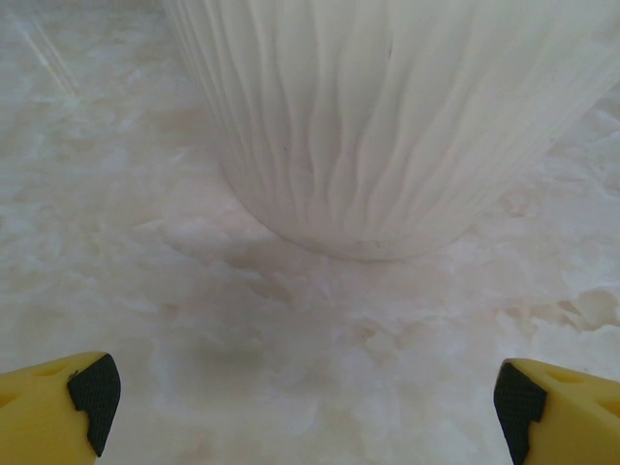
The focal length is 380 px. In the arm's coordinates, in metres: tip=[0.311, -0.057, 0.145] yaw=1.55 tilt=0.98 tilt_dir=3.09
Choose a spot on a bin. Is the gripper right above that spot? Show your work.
Bin: pixel (387, 116)
Where the gripper would land: (294, 419)
Offset right in the picture ~ 0.026 m
Offset up in the picture ~ 0.083 m
Picture right, in the arm's axes = (cos(yaw), sin(yaw)) = (cos(1.55), sin(1.55)) = (0.021, 1.000)
Picture up, in the arm's axes = (-sin(yaw), cos(yaw)) = (-1.000, 0.021)
Move = offset right * picture right + offset up * picture up = 0.026 * (0.021, 1.000) + 0.083 * (-1.000, 0.021) = (-0.082, 0.028) m
New position = tip + move = (0.311, -0.057) + (-0.082, 0.028) = (0.229, -0.029) m
Distance to move = sqrt((-0.082)**2 + 0.028**2) = 0.087 m
Lined up (within 0.02 m)? 0.087 >= 0.02, so no
